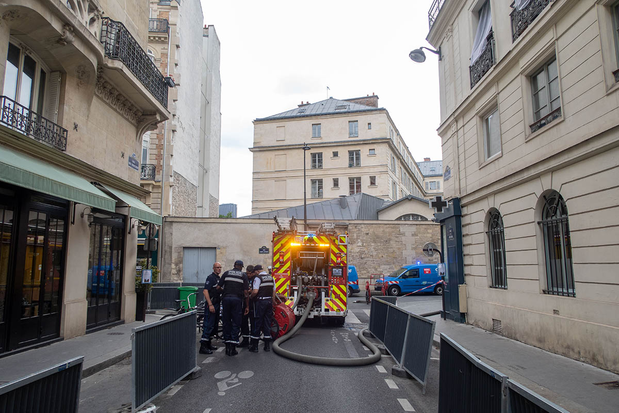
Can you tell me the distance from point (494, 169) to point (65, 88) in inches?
423

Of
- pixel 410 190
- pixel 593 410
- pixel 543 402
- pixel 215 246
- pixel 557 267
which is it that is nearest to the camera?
pixel 543 402

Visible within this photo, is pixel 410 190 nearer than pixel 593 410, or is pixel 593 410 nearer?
pixel 593 410

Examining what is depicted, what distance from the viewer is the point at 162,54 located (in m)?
27.5

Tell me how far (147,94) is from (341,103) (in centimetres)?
4170

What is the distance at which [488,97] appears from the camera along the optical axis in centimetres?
1155

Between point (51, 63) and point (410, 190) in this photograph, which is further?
point (410, 190)

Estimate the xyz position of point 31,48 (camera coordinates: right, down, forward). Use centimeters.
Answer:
(-590, -335, 894)

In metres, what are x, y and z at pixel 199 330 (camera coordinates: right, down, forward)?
(-2.82, 3.17, 10.78)

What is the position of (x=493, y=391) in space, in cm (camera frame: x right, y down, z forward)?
(146, 147, 335)

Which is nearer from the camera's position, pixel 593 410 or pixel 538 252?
pixel 593 410

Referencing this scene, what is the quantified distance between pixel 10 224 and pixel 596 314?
10.8 meters

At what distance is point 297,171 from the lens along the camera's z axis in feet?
161

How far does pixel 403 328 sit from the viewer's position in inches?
276

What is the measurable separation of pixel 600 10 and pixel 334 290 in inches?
340

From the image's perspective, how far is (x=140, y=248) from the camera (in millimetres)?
25016

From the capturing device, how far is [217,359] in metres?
7.89

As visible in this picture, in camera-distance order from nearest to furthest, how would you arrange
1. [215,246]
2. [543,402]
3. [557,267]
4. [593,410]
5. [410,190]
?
1. [543,402]
2. [593,410]
3. [557,267]
4. [215,246]
5. [410,190]

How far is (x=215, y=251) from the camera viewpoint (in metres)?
25.0

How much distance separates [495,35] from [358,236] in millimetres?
17986

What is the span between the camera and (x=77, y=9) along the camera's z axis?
933cm

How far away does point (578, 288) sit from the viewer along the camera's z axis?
7707 mm

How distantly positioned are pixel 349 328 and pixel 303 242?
2.79 m
